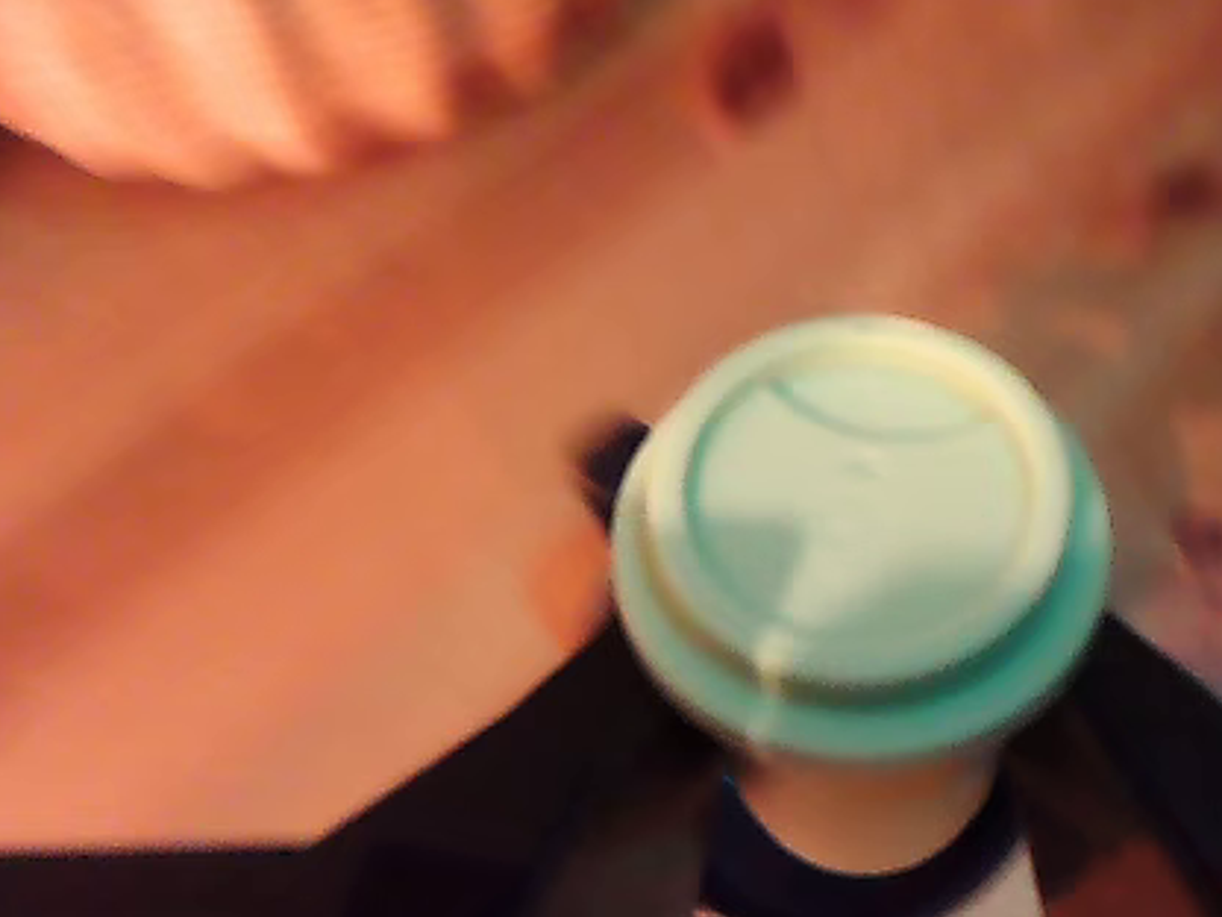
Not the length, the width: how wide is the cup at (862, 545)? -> roughly 3 centimetres
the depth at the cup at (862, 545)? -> roughly 9 centimetres
